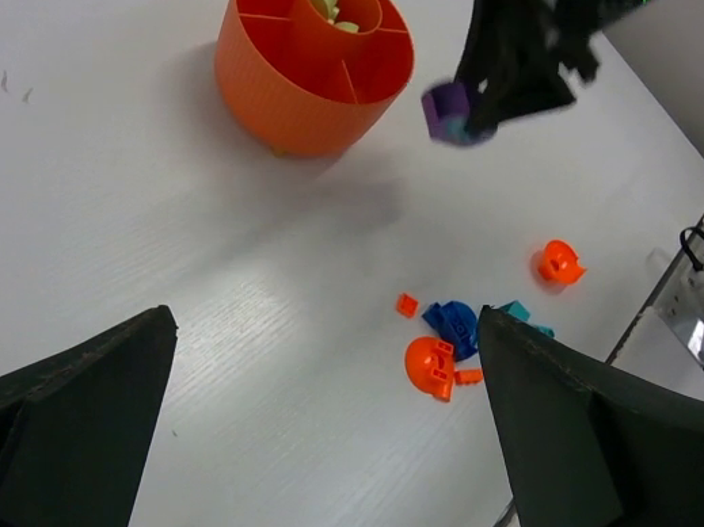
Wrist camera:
[request] The surface at x=607, y=323 is it farther from camera than the surface at x=174, y=455? Format: JSON
[reply] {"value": true}
[request] The surface at x=479, y=382 is it farther from camera than the surface at x=628, y=216? Format: JSON
[reply] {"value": false}
[request] The surface at x=461, y=111 is it farther from camera than the surface at x=56, y=466? Format: JSON
[reply] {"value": true}
